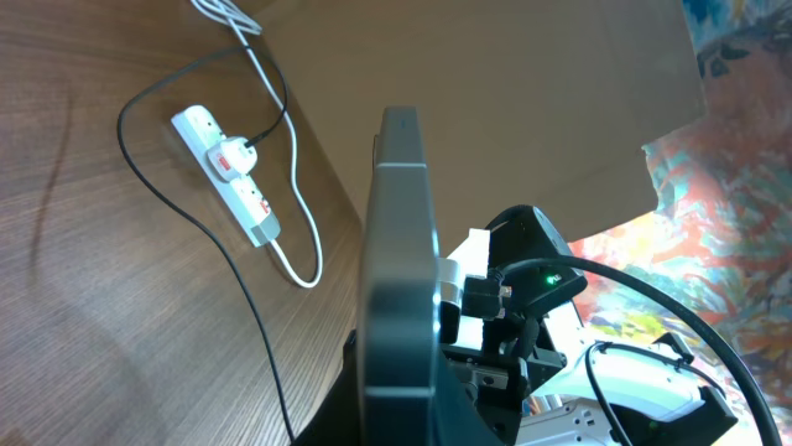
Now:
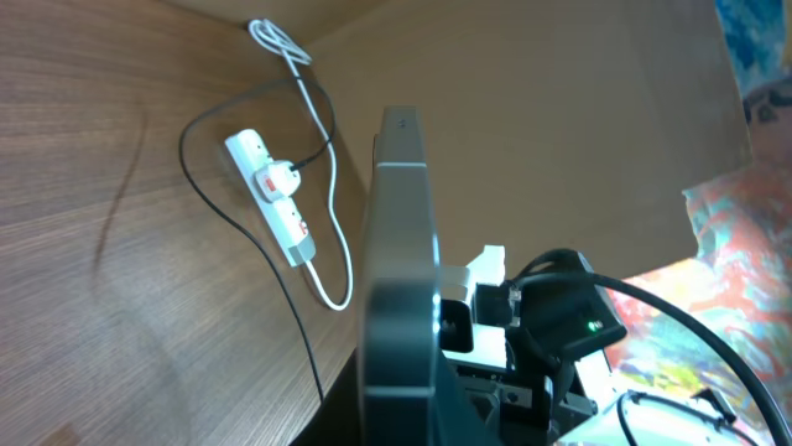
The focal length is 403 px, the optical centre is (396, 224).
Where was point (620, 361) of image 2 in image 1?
[590, 314]
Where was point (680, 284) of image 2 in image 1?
[642, 237]
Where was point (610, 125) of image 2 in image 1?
[571, 84]
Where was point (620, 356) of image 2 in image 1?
[590, 310]
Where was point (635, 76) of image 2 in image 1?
[593, 32]
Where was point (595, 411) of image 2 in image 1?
[565, 364]
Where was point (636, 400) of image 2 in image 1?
[603, 350]
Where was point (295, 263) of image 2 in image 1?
[259, 243]
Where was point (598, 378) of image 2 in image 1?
[566, 332]
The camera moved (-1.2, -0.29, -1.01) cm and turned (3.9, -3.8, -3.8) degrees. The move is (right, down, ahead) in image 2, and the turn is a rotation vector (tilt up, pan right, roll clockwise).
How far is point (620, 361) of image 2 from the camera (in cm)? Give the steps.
Same point in image 1: (590, 314)
Lens distortion: small
Corrected for the turn = (590, 314) rotated by (-3.9, 3.8, 3.8) degrees = (620, 361)
Shift in x = 620 - 620 = 0 px, too small to triangulate
Estimated depth: about 237.0 cm
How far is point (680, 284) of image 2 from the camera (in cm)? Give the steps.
Same point in image 1: (642, 237)
Lens distortion: small
Corrected for the turn = (642, 237) rotated by (-3.9, 3.8, 3.8) degrees = (680, 284)
Shift in x = 680 - 680 = 0 px, too small to triangulate
Estimated depth: about 220.8 cm
